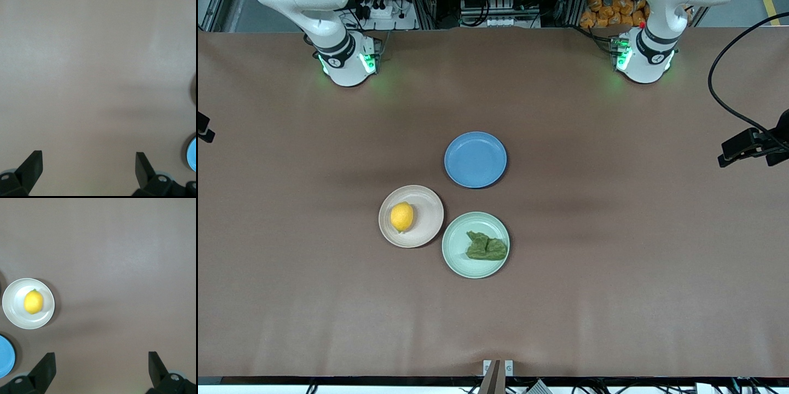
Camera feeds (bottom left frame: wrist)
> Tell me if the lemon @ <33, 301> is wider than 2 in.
Yes
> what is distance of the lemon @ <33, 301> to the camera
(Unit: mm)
560 mm
